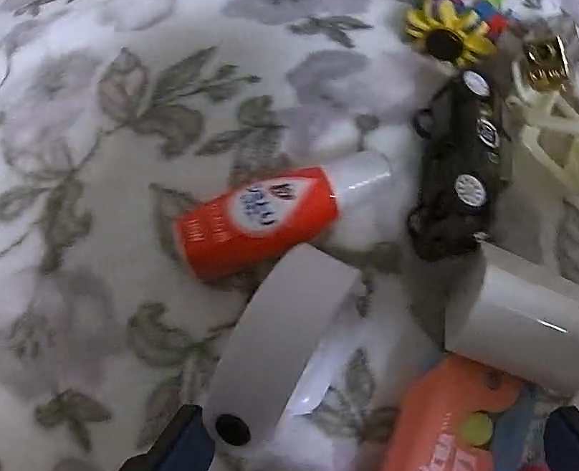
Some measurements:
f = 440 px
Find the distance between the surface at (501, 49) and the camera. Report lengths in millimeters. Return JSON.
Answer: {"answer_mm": 173}
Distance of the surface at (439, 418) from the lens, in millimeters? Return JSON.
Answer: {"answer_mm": 109}
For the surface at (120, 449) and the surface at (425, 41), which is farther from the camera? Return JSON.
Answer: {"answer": "surface at (425, 41)"}
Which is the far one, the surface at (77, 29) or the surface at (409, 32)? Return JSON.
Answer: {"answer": "surface at (77, 29)"}
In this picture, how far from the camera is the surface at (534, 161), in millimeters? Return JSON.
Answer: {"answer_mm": 155}
